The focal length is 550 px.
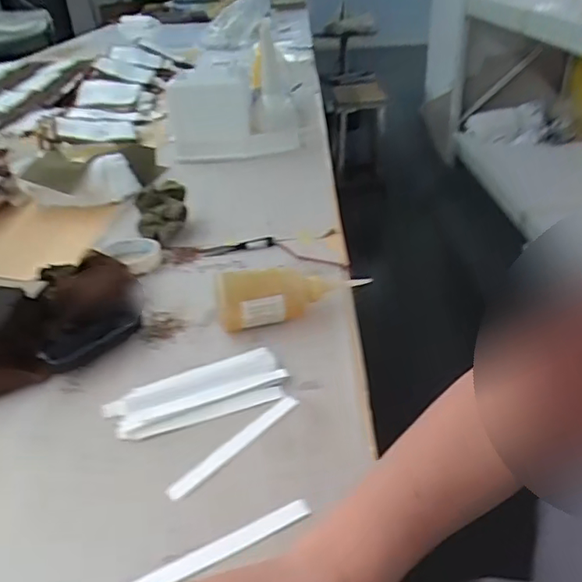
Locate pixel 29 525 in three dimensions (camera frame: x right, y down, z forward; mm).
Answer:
(-198, 177, 419)

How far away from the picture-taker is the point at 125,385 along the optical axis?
1.806 feet

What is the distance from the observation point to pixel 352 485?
1.427ft

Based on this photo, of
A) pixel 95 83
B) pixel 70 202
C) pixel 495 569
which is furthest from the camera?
pixel 95 83

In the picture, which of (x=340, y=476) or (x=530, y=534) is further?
(x=530, y=534)

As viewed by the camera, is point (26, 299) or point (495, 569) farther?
point (26, 299)

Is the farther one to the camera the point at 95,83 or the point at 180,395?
the point at 95,83

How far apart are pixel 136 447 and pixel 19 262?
0.58 meters

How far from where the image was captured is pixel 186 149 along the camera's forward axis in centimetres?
112.0

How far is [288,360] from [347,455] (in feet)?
0.41

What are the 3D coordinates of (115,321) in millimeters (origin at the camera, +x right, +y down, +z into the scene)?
(-200, 35, 630)

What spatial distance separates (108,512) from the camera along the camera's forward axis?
1.408 ft

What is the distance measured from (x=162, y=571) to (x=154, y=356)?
9.93 inches

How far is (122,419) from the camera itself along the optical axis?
19.90 inches

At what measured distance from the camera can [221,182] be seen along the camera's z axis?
1168mm

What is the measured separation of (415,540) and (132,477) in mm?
240

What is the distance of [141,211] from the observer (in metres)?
0.84

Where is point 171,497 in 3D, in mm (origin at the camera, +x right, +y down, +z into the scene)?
(-94, 163, 437)

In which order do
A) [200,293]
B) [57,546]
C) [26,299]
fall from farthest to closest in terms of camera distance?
[200,293]
[26,299]
[57,546]

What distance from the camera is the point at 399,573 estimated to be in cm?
32.8

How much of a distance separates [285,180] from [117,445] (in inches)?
34.80

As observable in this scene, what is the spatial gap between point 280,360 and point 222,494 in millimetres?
161

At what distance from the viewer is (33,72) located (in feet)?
6.58
